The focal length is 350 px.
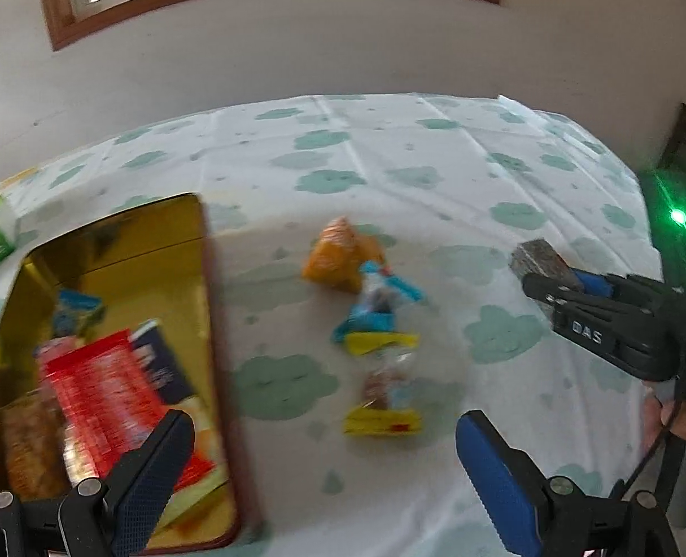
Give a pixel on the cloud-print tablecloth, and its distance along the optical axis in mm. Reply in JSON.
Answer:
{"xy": [384, 160], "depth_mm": 373}

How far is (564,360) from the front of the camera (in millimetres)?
211

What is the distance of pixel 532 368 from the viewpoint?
0.678 feet

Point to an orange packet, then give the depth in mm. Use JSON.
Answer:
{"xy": [339, 256], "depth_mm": 226}

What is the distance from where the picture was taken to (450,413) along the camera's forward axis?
0.613 ft

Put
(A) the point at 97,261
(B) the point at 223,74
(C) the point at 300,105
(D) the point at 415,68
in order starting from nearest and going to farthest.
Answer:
1. (A) the point at 97,261
2. (C) the point at 300,105
3. (B) the point at 223,74
4. (D) the point at 415,68

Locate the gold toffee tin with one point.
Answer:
(209, 295)

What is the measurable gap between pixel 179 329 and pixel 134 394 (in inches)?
2.91

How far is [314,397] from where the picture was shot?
0.634ft

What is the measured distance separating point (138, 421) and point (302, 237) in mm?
188

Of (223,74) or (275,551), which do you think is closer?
(275,551)

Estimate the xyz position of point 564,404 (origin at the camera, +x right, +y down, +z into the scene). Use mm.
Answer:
(151, 79, 188)

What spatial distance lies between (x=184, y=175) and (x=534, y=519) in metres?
0.413

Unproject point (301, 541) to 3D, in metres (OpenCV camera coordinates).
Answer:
(-0.020, 0.131, 0.137)

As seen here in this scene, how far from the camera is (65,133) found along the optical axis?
3.021ft

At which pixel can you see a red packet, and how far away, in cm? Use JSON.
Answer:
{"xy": [113, 386], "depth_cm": 15.2}

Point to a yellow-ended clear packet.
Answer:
(384,403)

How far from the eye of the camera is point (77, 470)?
0.399ft

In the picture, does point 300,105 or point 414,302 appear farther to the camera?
point 300,105

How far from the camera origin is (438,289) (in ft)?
0.819

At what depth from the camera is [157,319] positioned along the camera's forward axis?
0.227 meters

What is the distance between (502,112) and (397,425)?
1.946 feet

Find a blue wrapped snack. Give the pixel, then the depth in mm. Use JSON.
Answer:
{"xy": [379, 301], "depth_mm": 214}
